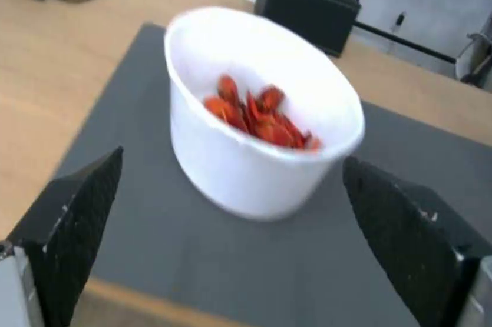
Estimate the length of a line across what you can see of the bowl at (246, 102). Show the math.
Actual size ≈ 22.0 cm
Endpoints: (182, 169), (306, 40)
Apparent size = √((306 - 182)² + (169 - 40)²) = 179 px
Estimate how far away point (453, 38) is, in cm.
284.5
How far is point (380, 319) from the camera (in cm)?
28.1
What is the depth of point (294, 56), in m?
0.396
